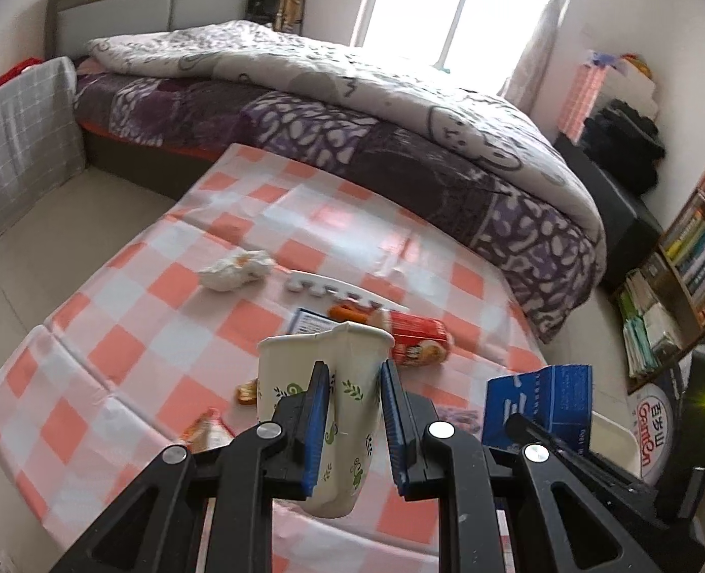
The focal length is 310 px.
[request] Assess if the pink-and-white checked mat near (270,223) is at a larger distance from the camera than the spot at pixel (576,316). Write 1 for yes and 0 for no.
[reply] 0
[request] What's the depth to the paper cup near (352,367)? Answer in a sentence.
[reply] The paper cup near (352,367) sits 11.7 centimeters from the camera.
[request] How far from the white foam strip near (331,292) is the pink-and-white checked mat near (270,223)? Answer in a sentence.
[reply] The actual distance between the pink-and-white checked mat near (270,223) and the white foam strip near (331,292) is close to 14.3 centimeters.
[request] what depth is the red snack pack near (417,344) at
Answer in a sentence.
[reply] The estimated depth of the red snack pack near (417,344) from the camera is 30.6 centimeters.
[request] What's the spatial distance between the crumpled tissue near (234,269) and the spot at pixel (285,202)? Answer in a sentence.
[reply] A string stretched from the crumpled tissue near (234,269) to the spot at pixel (285,202) would measure 17.8 centimeters.
